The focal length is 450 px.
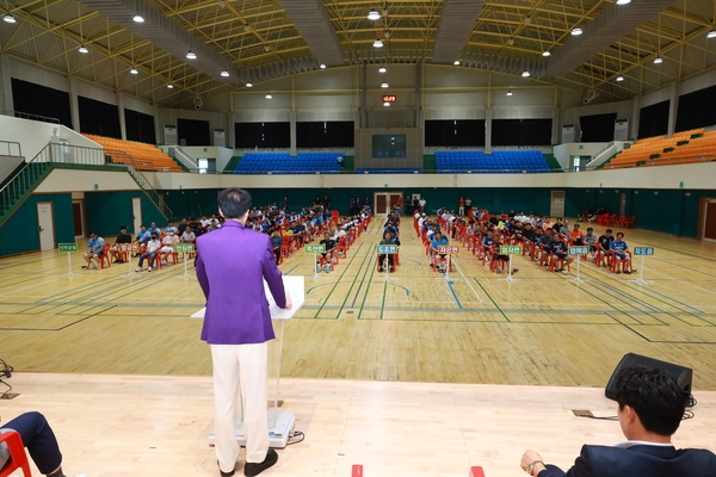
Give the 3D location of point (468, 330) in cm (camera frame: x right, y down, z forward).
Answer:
(201, 169, 826)

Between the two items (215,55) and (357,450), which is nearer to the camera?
(357,450)

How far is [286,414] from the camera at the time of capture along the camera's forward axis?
3977 millimetres

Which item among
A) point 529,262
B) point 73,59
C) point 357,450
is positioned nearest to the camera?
point 357,450

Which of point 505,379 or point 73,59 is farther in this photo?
point 73,59

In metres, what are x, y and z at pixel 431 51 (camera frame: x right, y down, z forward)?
(5.59, -14.21, 34.47)

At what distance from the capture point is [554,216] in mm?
36219

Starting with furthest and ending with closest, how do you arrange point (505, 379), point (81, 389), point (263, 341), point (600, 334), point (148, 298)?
point (148, 298) > point (600, 334) > point (505, 379) > point (81, 389) > point (263, 341)

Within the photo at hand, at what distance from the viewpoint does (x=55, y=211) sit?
19.9 metres

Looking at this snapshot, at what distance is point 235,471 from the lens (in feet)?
10.9

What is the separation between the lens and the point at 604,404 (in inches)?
179

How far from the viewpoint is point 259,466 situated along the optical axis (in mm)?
3252

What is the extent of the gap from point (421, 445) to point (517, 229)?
1622 cm

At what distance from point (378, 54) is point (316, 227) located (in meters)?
19.0

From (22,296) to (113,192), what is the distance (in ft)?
47.3

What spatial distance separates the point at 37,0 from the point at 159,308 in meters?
17.9

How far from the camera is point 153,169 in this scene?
2941 cm

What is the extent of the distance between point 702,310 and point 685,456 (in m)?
10.0

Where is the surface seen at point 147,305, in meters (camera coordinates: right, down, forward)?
(-4.76, 1.52, 10.24)

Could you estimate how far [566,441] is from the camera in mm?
3768

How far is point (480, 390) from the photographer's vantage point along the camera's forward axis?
4.92 m

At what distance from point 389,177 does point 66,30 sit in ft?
70.1

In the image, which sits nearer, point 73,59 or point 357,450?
point 357,450
